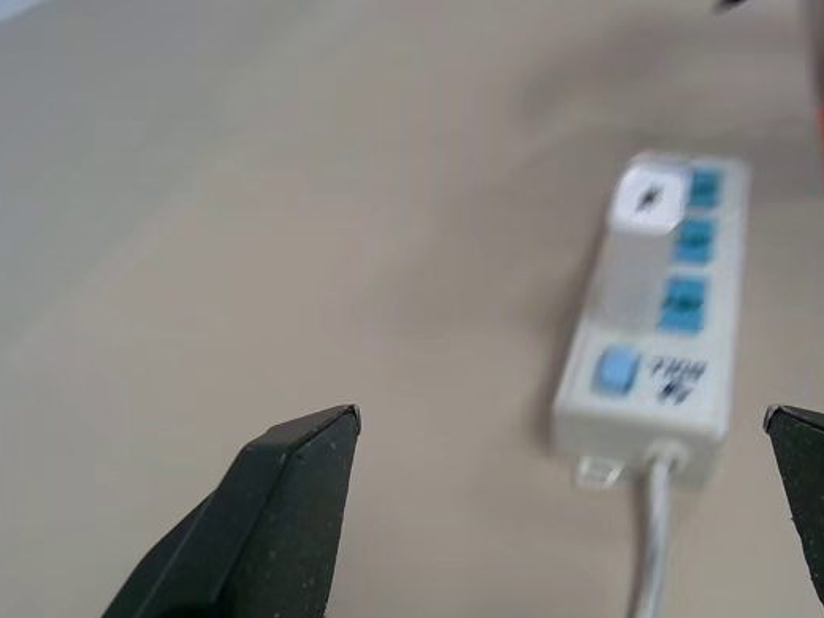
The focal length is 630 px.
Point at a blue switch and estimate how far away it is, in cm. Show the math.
Location: (618, 363)
Edges: (598, 365), (635, 374)
Span in the image = √((635 - 598)² + (374 - 365)²) = 38 px
Physical span ≈ 1.3 cm
Distance = focal length × physical span / span in the image = 630 × 1.3 / 38 = 21.6 cm
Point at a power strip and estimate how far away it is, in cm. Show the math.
Location: (647, 381)
Edges: (582, 315), (735, 330)
Span in the image = √((735 - 582)² + (330 - 315)²) = 154 px
Physical span ≈ 5.4 cm
Distance = focal length × physical span / span in the image = 630 × 5.4 / 154 = 22.1 cm
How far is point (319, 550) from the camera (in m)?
0.083
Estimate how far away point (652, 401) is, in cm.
20.3
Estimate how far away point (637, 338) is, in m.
0.220
